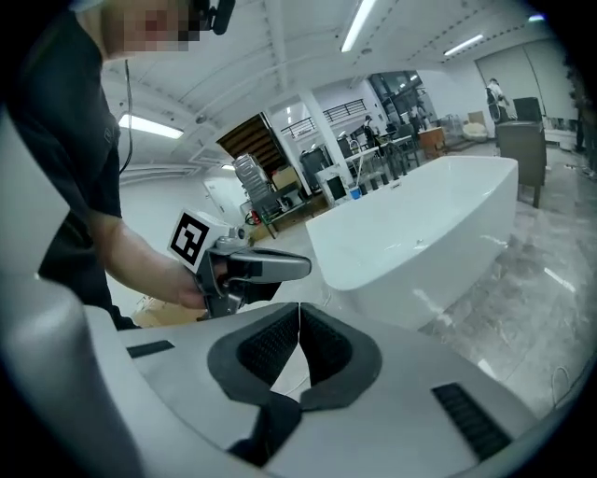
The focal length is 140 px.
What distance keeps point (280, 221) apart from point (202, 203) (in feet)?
8.29

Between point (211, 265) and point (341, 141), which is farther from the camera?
point (341, 141)

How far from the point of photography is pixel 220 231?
0.598 feet

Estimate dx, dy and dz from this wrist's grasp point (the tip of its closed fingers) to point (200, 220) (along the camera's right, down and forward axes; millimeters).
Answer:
(-126, -70, 56)

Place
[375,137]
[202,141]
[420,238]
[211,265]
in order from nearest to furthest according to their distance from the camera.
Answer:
[211,265], [420,238], [202,141], [375,137]

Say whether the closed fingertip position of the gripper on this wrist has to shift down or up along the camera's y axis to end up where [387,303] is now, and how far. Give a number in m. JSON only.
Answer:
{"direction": "down", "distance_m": 0.191}

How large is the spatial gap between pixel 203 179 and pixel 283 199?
3102 mm

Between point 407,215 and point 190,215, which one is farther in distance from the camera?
point 407,215

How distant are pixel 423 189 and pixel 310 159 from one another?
8.951 feet

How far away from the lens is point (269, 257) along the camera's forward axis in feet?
0.57

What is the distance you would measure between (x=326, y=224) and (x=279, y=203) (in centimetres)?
233.0

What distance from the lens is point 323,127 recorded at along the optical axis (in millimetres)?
2585

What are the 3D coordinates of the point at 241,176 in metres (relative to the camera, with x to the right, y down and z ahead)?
(-1.468, -1.389, 3.175)

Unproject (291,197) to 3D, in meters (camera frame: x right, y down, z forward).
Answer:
(-0.231, -0.885, 3.395)

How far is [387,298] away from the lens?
0.40 meters

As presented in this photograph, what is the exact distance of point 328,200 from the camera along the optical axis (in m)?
2.90

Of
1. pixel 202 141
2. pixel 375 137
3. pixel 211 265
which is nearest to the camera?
pixel 211 265

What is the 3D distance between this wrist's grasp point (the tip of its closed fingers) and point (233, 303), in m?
0.12

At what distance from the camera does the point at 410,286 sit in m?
0.39

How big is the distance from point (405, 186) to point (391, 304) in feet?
2.96

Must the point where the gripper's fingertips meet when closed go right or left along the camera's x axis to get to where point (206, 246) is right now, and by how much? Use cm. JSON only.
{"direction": "left", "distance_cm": 11.5}

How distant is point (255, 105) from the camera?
2.34 meters

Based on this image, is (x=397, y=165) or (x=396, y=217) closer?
(x=396, y=217)

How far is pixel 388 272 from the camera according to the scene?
357mm

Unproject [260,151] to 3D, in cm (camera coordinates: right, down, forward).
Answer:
(-122.0, -248.3, 384.8)

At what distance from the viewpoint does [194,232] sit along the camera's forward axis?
0.16 m

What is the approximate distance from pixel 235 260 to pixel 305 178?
337.3 cm
